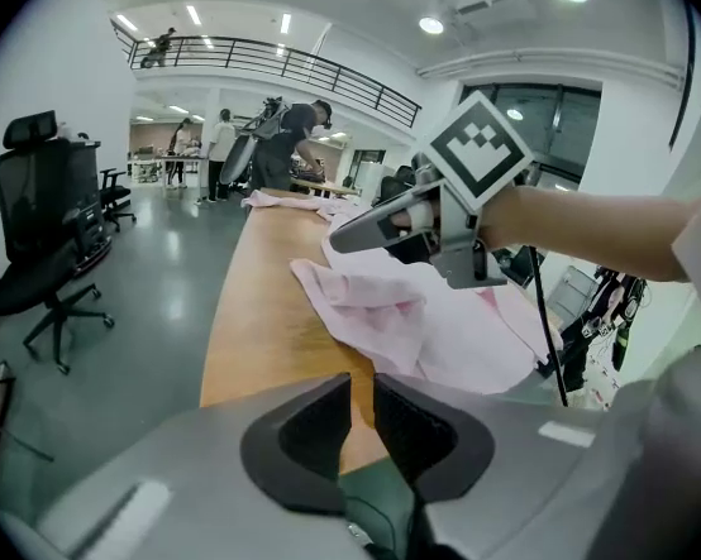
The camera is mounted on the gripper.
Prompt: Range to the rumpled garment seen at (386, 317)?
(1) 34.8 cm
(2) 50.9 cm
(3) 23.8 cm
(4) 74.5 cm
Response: 3

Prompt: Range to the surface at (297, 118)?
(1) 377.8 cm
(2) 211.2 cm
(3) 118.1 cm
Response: 3

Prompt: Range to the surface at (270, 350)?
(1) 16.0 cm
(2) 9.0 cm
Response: 1

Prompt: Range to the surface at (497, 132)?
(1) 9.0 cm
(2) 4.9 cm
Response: 1

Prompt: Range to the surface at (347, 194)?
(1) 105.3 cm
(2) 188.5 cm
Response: 2

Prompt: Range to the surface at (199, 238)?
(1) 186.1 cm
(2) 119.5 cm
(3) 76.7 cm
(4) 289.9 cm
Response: 1

